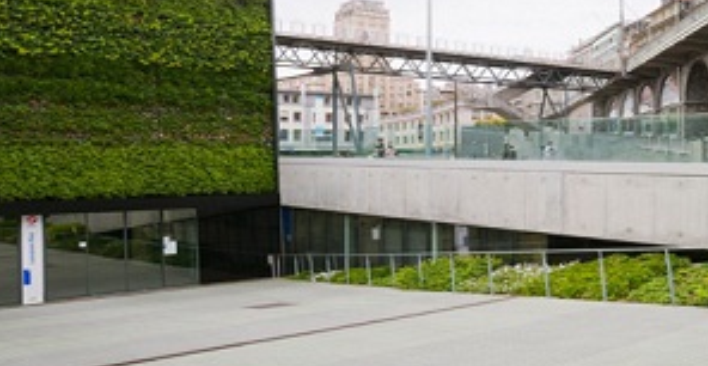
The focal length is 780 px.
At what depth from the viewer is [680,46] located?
147 feet

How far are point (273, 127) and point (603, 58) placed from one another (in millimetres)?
38915

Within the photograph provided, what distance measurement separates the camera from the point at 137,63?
2625 cm

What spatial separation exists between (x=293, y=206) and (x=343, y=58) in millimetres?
22321

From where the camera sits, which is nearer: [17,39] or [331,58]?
[17,39]

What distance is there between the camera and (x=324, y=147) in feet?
104

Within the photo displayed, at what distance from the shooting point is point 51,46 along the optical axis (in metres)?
24.9

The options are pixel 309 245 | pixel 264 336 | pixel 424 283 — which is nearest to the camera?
pixel 264 336

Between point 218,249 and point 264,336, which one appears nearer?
point 264,336

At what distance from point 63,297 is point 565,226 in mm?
16450

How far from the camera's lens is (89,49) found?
2548cm

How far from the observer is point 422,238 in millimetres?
27210

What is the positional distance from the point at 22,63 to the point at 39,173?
3276 mm

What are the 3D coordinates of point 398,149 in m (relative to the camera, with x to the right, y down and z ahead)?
(1.76, -1.27, 29.50)

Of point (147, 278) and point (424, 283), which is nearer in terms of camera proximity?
point (424, 283)

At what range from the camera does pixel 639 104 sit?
225 ft

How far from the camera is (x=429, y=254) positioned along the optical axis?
25.8 m

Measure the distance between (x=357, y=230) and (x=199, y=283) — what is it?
596 cm

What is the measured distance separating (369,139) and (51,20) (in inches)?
461

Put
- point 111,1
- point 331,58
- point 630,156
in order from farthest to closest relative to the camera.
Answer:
point 331,58 → point 111,1 → point 630,156

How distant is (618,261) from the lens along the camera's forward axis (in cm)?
1572

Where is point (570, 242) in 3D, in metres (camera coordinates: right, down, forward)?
(6.25, 1.73, 21.72)

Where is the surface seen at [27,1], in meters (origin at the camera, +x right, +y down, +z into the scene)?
(-9.48, -5.38, 24.51)
